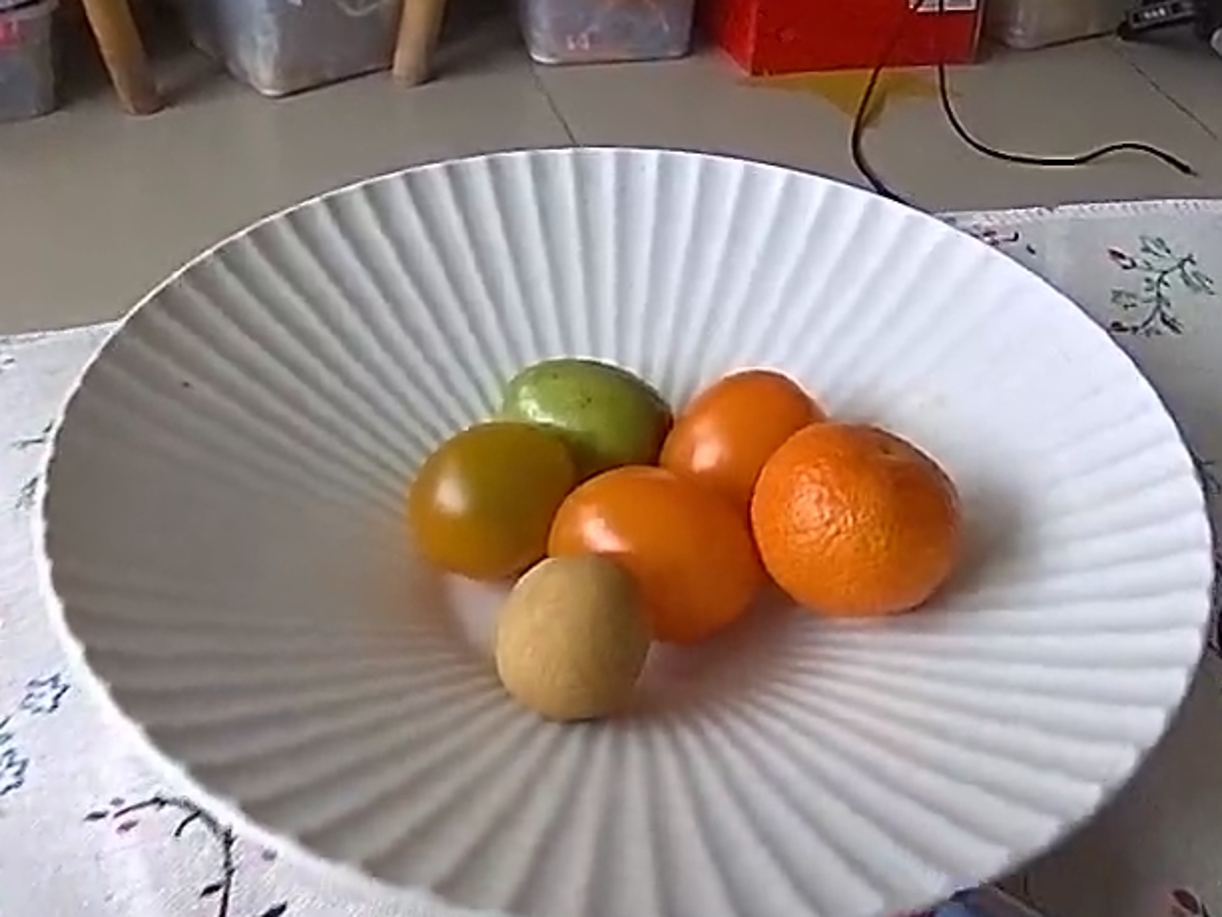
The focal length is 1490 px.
### Working right-to-left across the frame, which of the mandarin at (852, 519) and the small brown fruit at (575, 638) gets handled last, the mandarin at (852, 519) or the small brown fruit at (575, 638)?
Options: the mandarin | the small brown fruit
the small brown fruit

### If you push the white ribbed bowl at (1017, 780) toward the centre of the photo, on which side of it are you, left or right?
Options: right | left
right

